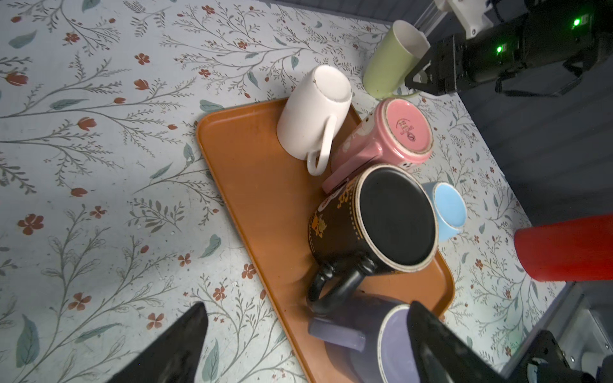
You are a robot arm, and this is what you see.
To grasp the green mug at pixel [391, 63], what opening width is needed? 70 millimetres.
Estimate how far the green mug at pixel [391, 63] lies from the upside-down purple mug at pixel [391, 345] in the physical scene. 388 millimetres.
Which is closest to the camera between the upside-down purple mug at pixel [391, 345] and the green mug at pixel [391, 63]? The upside-down purple mug.
